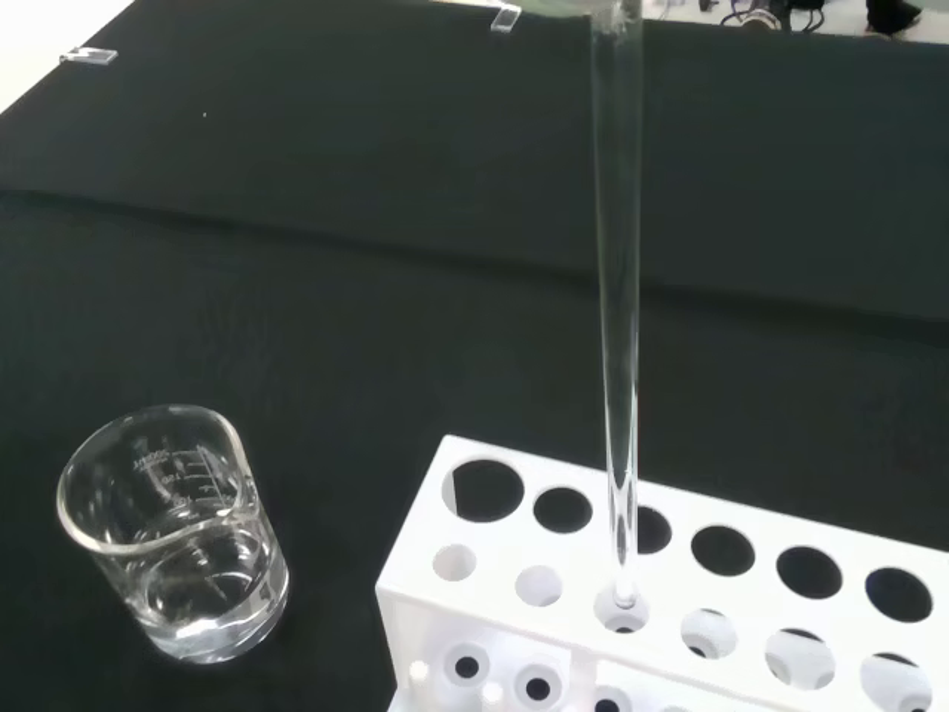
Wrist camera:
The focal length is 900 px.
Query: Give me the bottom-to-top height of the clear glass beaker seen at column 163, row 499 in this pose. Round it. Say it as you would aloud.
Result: ten centimetres
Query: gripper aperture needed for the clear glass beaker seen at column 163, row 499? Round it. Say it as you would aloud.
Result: six centimetres
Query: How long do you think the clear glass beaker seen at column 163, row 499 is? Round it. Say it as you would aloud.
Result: twelve centimetres
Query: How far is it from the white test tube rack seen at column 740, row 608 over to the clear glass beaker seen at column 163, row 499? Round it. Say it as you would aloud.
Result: twenty-four centimetres
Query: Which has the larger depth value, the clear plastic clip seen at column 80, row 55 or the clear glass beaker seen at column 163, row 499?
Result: the clear plastic clip
